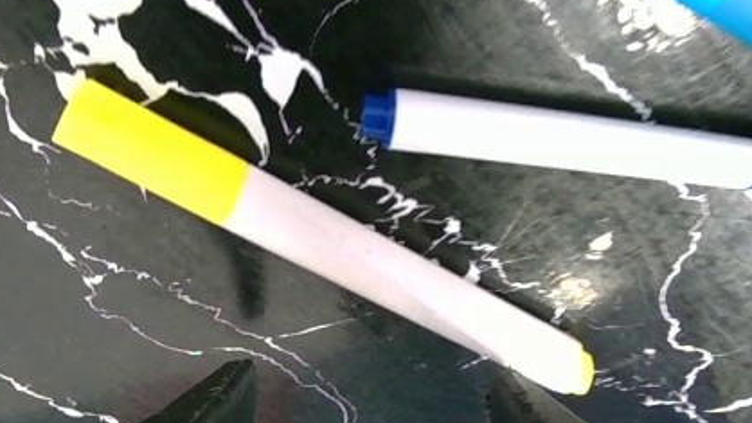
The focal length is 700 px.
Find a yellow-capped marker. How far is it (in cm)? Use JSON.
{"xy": [105, 126], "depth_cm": 11.5}
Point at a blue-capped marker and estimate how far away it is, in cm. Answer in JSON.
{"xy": [405, 121], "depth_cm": 11.5}
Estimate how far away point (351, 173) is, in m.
0.132
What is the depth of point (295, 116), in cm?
12.3
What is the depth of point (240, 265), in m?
0.145
